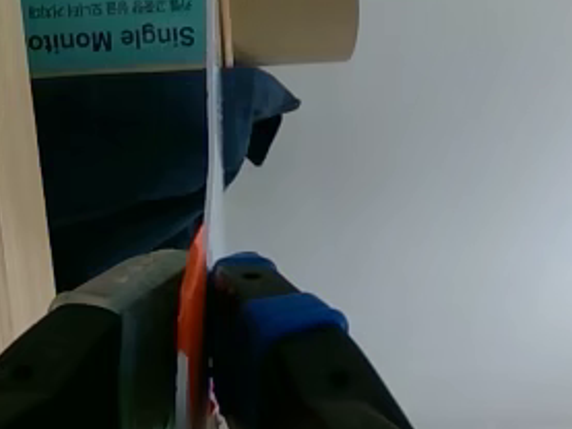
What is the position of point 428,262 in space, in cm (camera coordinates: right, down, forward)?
(28.1, 9.7, 159.7)

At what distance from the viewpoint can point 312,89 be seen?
1236mm

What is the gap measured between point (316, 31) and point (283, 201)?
0.87 meters

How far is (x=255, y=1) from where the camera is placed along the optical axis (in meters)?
0.58

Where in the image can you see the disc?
[215, 81]

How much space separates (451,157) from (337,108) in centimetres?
22.1

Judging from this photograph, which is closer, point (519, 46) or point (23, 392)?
point (23, 392)

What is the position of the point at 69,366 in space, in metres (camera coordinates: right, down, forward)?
(-0.024, 0.017, 0.088)

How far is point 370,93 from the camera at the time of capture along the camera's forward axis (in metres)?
1.24

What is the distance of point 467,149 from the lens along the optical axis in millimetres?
1332

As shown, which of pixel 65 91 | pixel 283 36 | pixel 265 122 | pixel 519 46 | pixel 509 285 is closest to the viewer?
pixel 65 91

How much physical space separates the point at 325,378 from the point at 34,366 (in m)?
0.03

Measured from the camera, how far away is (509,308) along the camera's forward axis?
1728 mm

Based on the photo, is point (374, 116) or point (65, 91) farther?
point (374, 116)

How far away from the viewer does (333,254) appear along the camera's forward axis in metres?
1.59

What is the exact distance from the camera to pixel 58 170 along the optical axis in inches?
21.13

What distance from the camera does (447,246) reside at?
154.8 cm
